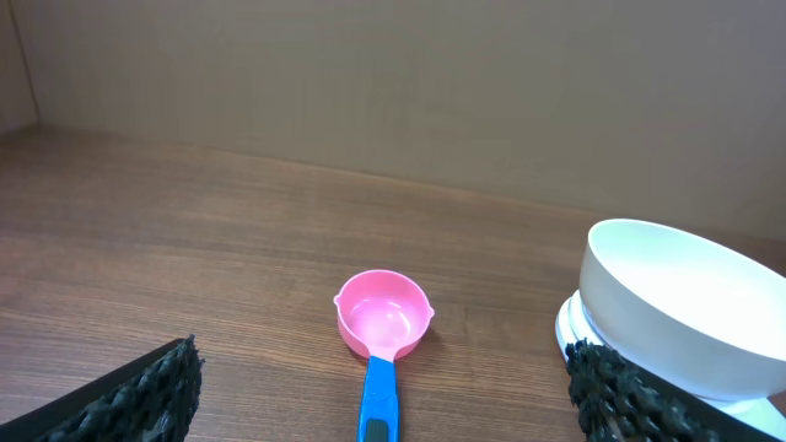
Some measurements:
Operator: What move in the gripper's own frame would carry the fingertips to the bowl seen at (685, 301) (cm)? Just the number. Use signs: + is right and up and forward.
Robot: [26.9, -15.3, 22.4]
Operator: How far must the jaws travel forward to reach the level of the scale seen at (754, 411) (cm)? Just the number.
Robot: 13.3
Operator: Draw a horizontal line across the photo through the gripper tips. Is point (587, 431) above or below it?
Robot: Below
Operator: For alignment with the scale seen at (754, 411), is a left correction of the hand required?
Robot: No
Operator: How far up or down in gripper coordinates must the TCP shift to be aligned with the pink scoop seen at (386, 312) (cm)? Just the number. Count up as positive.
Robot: -14.9
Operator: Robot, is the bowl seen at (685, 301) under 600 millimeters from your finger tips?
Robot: Yes
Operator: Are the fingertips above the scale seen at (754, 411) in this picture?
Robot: Yes
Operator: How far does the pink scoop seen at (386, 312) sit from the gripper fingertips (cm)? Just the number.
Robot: 25.2
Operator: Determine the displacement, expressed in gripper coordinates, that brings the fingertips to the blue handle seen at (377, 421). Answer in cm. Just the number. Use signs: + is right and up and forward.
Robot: [-1.0, -14.8, 9.6]
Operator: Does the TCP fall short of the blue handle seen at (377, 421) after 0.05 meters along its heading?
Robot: Yes
